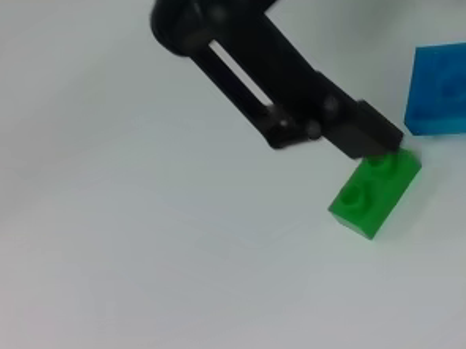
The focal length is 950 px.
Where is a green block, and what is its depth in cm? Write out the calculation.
Position in the image: (376, 191)
Edges: (347, 227), (403, 148)
Size in the image = √((403 − 347)² + (227 − 148)²) = 97 px
Real size ≈ 3.2 cm
Depth = focal length × real size / size in the image = 950 × 3.2 / 97 = 31.3 cm
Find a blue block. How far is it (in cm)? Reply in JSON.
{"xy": [458, 87], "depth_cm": 32.2}
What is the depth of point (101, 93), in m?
0.425
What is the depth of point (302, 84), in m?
0.267
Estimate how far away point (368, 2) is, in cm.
37.7
